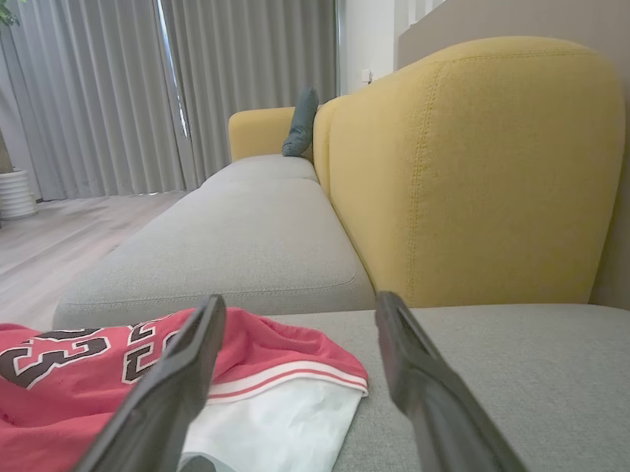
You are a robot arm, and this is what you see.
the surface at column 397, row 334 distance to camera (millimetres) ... 89
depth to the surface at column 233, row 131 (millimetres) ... 2806
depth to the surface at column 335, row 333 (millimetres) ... 382
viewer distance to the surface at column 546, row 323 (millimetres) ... 403
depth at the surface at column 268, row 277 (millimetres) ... 622
